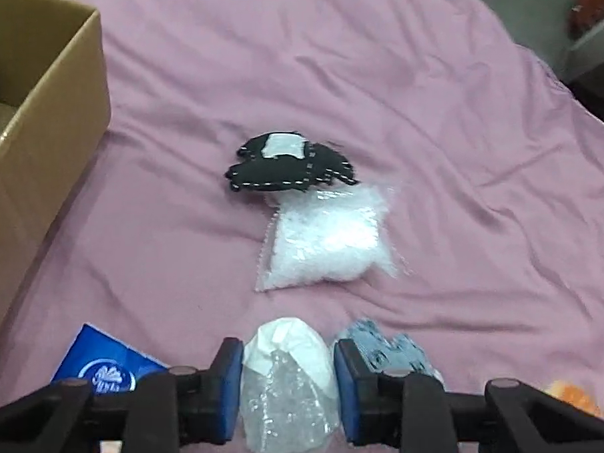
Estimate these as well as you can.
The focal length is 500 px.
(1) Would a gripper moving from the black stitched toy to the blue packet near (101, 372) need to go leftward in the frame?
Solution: Yes.
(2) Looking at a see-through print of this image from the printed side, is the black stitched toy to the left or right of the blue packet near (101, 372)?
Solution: Right.
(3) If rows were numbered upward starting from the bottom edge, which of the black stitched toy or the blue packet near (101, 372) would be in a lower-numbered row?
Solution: The blue packet.
